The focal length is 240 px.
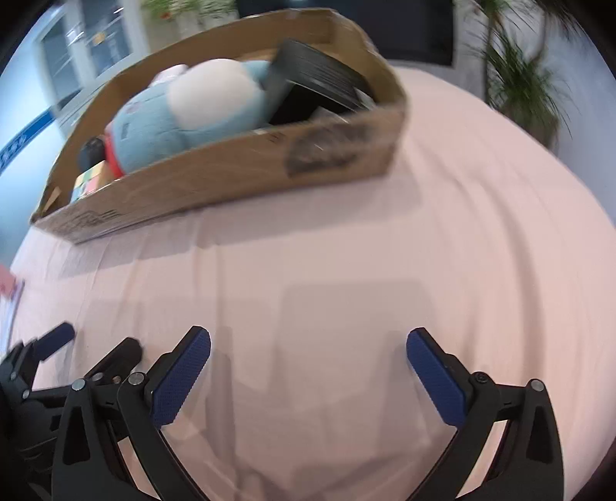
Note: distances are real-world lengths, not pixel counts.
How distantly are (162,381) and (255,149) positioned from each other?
0.138 m

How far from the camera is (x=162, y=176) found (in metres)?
0.141

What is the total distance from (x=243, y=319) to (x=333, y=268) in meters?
0.069

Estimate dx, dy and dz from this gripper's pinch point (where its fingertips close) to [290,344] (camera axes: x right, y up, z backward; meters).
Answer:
(-0.010, -0.016, -0.003)

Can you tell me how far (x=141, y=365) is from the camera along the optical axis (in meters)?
0.126

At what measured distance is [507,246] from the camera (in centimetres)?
15.0

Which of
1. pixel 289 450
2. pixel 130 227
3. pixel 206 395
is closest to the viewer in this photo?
pixel 289 450

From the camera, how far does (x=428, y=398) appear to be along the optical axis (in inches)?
4.00

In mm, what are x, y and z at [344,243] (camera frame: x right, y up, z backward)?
(28, 8, -171)

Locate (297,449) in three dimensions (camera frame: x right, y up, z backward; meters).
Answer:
(-0.005, -0.104, -0.095)

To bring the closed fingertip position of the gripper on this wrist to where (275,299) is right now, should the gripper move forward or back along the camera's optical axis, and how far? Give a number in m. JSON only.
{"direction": "forward", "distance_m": 0.022}

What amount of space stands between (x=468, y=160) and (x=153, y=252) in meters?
0.367

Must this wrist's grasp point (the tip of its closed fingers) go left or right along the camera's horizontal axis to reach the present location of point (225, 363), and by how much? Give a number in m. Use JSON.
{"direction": "left", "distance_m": 0.050}

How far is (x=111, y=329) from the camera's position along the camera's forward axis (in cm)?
14.4

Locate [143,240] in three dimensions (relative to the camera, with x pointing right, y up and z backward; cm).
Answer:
(-16.7, 1.5, -20.1)

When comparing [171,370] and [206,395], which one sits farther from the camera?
[206,395]

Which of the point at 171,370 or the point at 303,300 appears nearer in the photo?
the point at 171,370

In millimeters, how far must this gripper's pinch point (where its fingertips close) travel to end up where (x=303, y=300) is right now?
21

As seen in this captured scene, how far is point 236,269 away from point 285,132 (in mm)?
101

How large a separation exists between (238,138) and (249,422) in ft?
0.547

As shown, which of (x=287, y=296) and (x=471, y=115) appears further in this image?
(x=471, y=115)

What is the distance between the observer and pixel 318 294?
15.0 centimetres

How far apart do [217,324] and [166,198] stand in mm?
110

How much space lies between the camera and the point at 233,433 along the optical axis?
0.333 ft

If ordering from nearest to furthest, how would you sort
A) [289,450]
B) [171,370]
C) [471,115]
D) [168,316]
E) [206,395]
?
[171,370], [289,450], [206,395], [168,316], [471,115]

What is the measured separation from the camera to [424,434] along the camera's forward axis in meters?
0.089

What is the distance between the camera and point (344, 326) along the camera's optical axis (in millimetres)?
135
